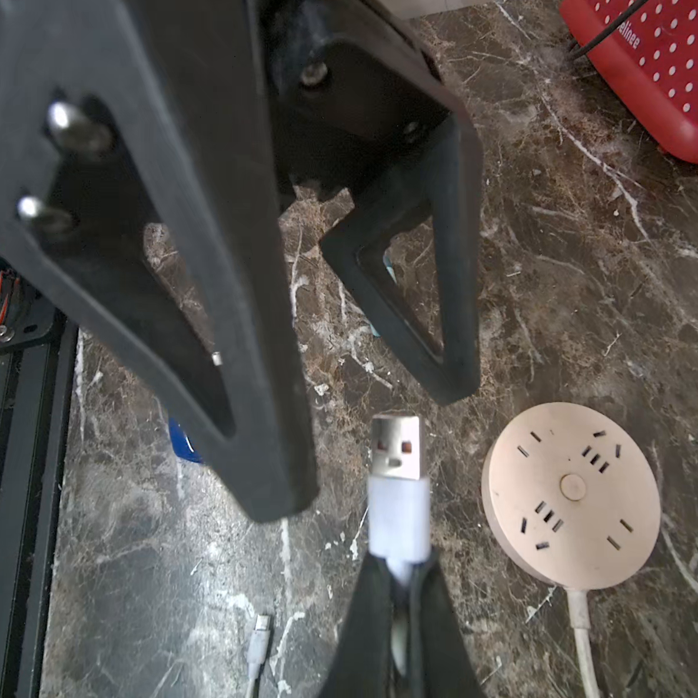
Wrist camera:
Operator: How far off is the round pink power strip seen at [569, 492] from the hand's fingertips? Don't use digits.
Robot: one hundred seventy-eight millimetres
